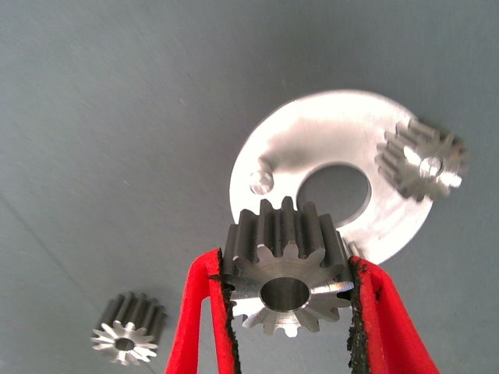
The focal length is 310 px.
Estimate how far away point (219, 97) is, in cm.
18.6
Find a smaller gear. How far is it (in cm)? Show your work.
Position in the image: (127, 333)
Edges: (99, 321), (159, 335)
Apparent size = sqrt((159 - 99)**2 + (335 - 321)**2) = 62 px
Actual size ~ 4.8 cm
Distance from the camera = focal length * actual size / apparent size = 310 * 4.8 / 62 = 24.0 cm
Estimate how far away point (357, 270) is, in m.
0.09
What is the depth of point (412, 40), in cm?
17.4
